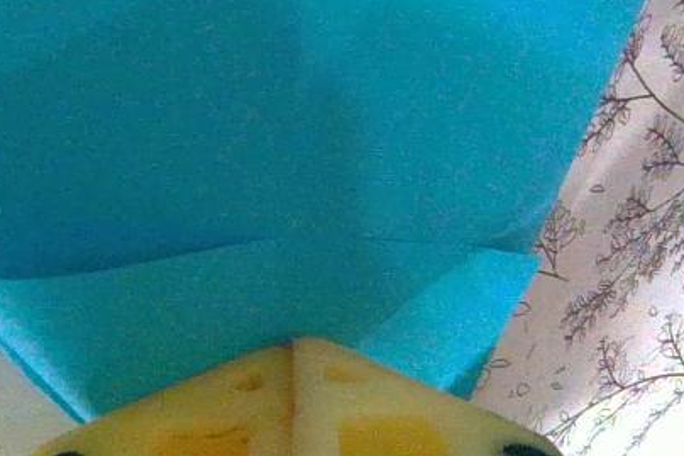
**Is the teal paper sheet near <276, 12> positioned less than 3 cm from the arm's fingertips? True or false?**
False

